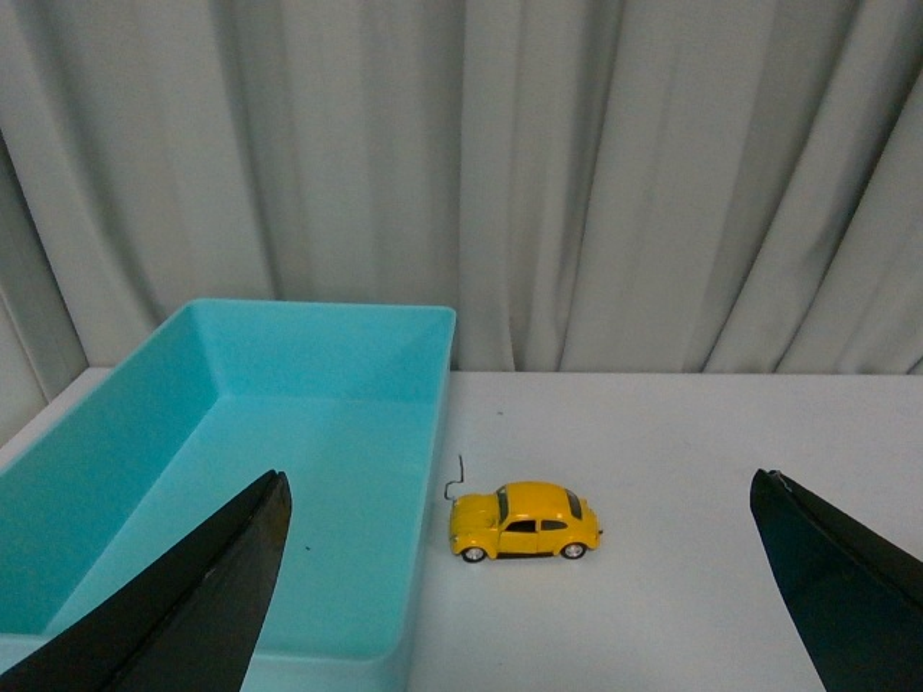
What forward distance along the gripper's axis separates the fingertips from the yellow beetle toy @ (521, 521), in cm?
I'd say 20.2 centimetres.

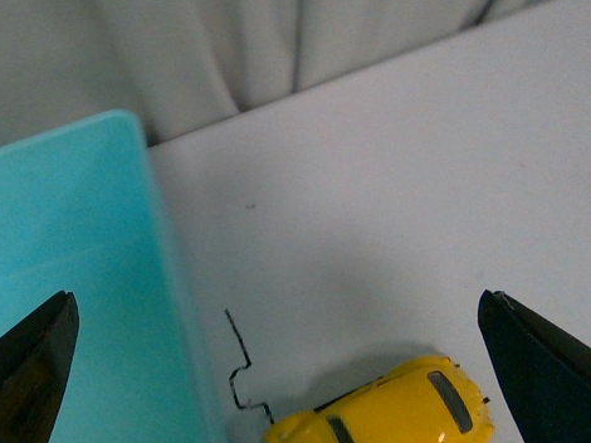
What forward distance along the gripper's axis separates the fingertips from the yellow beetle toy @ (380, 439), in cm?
I'd say 4.9 centimetres.

